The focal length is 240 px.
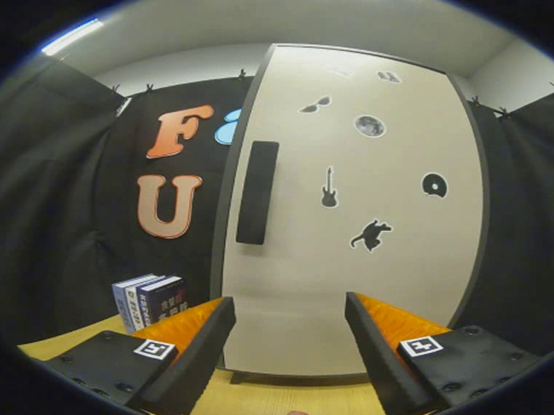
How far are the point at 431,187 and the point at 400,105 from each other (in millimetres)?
163

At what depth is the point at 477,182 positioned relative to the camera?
0.278 meters

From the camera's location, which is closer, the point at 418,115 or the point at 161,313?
the point at 418,115

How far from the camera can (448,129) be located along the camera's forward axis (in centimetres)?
29.9

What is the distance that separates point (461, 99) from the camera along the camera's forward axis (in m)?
0.311

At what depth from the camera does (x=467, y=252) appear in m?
0.265

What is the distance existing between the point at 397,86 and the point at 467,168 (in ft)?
0.647

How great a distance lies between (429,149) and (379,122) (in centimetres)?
8.9

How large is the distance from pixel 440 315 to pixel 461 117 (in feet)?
1.282

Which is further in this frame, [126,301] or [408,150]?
[126,301]

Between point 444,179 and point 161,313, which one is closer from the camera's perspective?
point 444,179

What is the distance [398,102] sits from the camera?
0.315 m

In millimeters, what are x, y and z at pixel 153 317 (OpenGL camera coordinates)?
(-287, -282, -438)

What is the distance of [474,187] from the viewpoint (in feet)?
0.910

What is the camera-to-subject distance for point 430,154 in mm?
292

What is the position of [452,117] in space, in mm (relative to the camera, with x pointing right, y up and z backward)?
(301, 188, -304)

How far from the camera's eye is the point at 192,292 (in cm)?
82.7
